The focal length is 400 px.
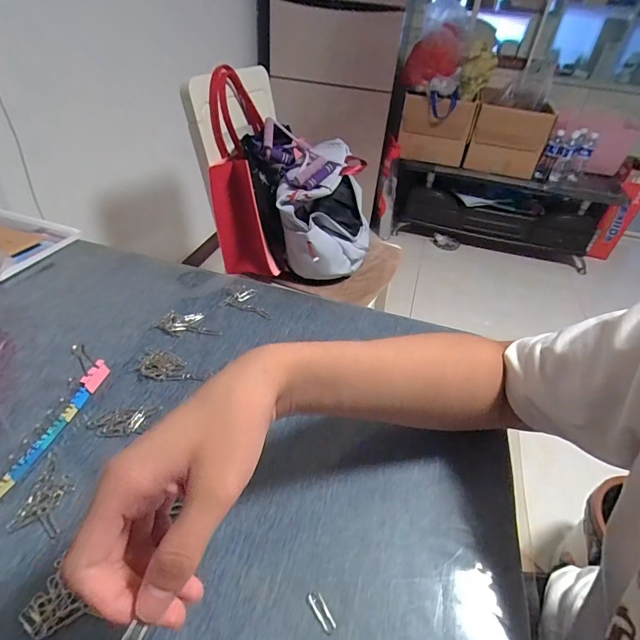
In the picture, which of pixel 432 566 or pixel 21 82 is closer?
pixel 432 566

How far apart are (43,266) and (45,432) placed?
0.32 meters

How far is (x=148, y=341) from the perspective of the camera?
18.64 inches

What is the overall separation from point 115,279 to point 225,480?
1.491ft

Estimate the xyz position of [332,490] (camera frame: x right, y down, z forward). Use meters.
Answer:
(0.011, 0.147, 0.348)

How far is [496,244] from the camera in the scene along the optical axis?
246.2 centimetres

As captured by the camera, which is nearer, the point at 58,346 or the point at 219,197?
the point at 58,346

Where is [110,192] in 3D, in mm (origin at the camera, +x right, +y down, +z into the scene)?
(-849, -516, 1631)

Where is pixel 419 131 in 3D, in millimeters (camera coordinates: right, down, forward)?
(566, -1069, 2284)

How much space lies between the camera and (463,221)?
2433 mm

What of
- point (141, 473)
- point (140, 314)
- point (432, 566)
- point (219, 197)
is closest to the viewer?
point (141, 473)

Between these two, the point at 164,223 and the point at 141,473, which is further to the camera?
the point at 164,223

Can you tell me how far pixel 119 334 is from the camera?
48.6 centimetres

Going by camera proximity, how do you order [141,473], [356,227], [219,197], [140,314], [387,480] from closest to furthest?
[141,473] < [387,480] < [140,314] < [219,197] < [356,227]

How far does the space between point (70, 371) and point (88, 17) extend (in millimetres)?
1424

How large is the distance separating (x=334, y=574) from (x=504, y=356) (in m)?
0.23

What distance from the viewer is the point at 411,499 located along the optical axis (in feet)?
1.14

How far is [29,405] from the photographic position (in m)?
0.39

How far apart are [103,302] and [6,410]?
18.0cm

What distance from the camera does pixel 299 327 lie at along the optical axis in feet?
1.70

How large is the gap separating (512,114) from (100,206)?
2088 millimetres

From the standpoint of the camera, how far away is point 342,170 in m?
1.08

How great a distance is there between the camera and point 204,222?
1.79 metres
